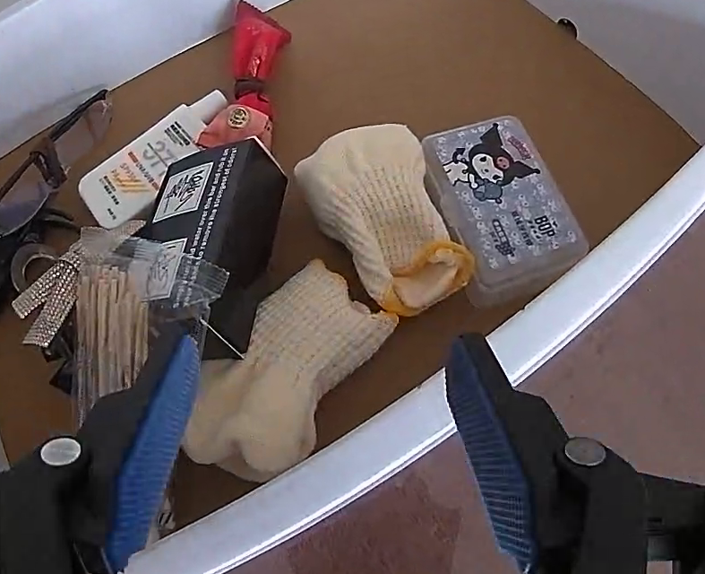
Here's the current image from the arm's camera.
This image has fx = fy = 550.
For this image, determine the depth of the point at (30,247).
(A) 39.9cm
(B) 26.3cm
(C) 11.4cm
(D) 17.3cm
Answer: B
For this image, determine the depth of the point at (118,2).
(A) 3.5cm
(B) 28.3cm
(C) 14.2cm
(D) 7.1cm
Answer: B
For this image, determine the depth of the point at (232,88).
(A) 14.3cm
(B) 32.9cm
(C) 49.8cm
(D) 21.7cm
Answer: B
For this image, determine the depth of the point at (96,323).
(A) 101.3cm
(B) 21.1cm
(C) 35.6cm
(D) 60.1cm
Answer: B
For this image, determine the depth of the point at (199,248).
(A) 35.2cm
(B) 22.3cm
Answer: B
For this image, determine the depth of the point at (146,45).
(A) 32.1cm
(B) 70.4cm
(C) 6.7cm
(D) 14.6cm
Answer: A
